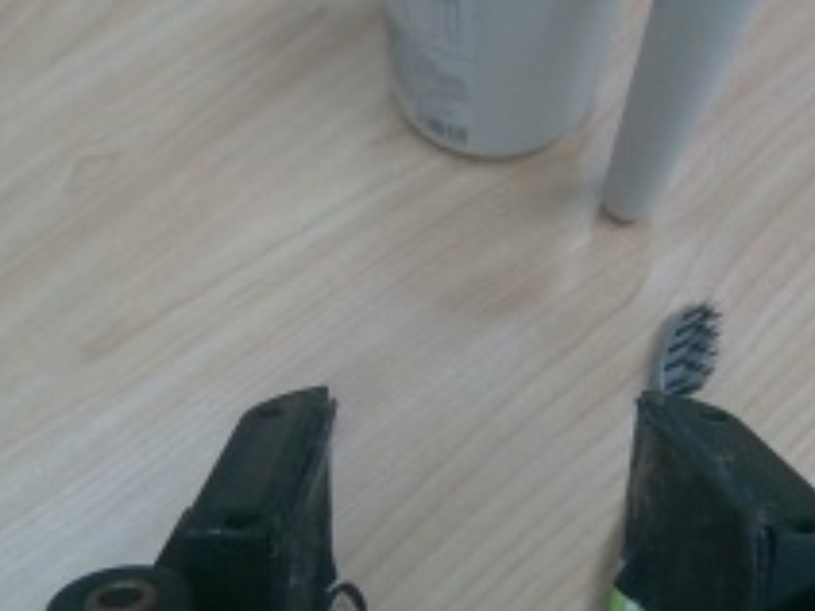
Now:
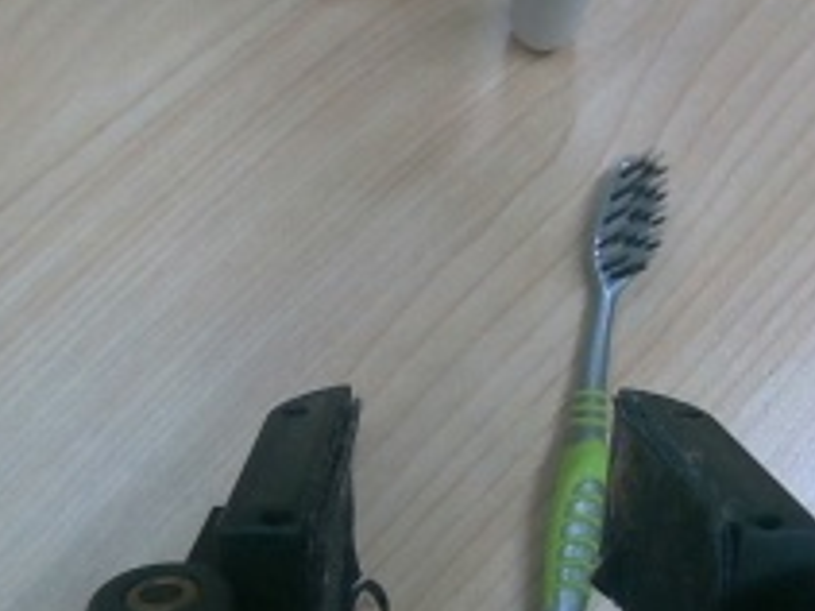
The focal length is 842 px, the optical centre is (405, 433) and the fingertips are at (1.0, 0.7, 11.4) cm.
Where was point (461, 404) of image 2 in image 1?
[545, 484]
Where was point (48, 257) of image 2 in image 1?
[222, 339]
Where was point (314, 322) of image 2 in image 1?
[430, 409]
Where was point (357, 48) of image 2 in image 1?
[479, 206]
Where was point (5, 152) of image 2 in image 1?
[198, 257]
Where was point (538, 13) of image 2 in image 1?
[625, 191]
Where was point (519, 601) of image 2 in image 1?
out of view
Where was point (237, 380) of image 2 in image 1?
[364, 449]
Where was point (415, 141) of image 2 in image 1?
[520, 279]
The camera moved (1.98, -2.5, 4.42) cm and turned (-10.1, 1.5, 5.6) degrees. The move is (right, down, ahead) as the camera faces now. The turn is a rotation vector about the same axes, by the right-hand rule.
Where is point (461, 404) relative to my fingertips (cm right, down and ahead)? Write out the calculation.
Match in image 1: (545, 484)
Lens distortion: small
Without the rotation = (545, 484) rotated by (10.1, -1.5, -5.6) degrees = (520, 322)
Parallax in y = 322 − 404 = -82 px
Pixels from centre = 322 − 433 = -111 px
Depth = (focal length × move down − pixels from centre × move ahead) ÷ parallax = (842 × (-2.5) − (-111) × 4.42) ÷ (-82) = (-2105 − (-490.62)) ÷ (-82) = -1614.38 ÷ (-82) = 19.7 cm
Right of the camera = (x − centre x) × depth ÷ focal length = (461 − 405) × 19.7 ÷ 842 = 1.3 cm
Down from the camera = (y − centre y) × depth ÷ focal length = (404 − 433) × 19.7 ÷ 842 = -0.7 cm
From the fingertips = (right, down, depth) − fingertips = (1.3, -0.7, 19.7) − (1.0, 0.7, 11.4) = (0.3, -1.4, 8.3) cm
Would the fingertips close on that exact spot? no
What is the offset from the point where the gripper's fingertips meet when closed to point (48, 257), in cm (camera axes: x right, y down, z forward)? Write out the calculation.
Match in image 1: (222, 339)
Lens distortion: small
Without the rotation = (222, 339) rotated by (10.1, -1.5, -5.6) degrees = (176, 204)
Parallax in x = 176 − 48 = 128 px
Pixels from centre = 176 − 405 = -229 px
Depth = (focal length × move right − pixels from centre × move ahead) ÷ parallax = (842 × 1.98 − (-229) × 4.42) ÷ 128 = (1667.16 − (-1012.18)) ÷ 128 = 2679.34 ÷ 128 = 20.9 cm
Right of the camera = (x − centre x) × depth ÷ focal length = (48 − 405) × 20.9 ÷ 842 = -8.9 cm
Down from the camera = (y − centre y) × depth ÷ focal length = (257 − 433) × 20.9 ÷ 842 = -4.4 cm
From the fingertips = (right, down, depth) − fingertips = (-8.9, -4.4, 20.9) − (1.0, 0.7, 11.4) = (-9.9, -5.1, 9.5) cm
Would the fingertips close on that exact spot? no
